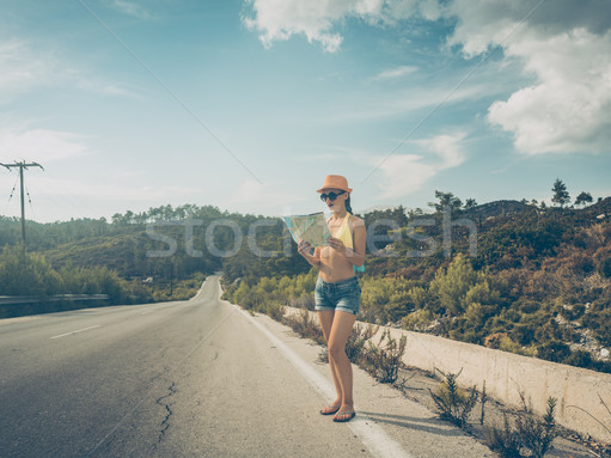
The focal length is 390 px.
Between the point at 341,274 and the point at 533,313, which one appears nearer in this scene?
the point at 341,274

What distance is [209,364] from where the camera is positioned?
22.3ft

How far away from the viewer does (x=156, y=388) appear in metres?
5.06

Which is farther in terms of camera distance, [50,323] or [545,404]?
[50,323]

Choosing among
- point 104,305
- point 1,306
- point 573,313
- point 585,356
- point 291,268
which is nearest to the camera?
point 585,356

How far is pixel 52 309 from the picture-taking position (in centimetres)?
2230

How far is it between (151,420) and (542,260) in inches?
648

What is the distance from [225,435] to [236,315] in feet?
59.5

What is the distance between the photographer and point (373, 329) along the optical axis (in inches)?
300

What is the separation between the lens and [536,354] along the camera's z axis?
8876 millimetres

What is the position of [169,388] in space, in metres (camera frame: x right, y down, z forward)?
(-1.76, 2.06, 5.07)

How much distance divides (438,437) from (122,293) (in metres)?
41.7

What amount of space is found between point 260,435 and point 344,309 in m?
1.33

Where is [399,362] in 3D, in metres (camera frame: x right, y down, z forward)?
(1.51, 2.14, 6.21)

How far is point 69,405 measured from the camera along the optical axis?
4.21m

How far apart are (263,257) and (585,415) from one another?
57.8 meters

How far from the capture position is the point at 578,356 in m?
7.82

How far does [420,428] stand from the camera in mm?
3531

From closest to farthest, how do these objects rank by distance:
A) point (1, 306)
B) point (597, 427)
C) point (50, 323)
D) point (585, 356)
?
point (597, 427)
point (585, 356)
point (50, 323)
point (1, 306)

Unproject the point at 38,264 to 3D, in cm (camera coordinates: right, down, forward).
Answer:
(-1668, 227, 2474)

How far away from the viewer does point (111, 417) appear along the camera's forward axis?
382 cm

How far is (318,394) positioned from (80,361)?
4496 millimetres
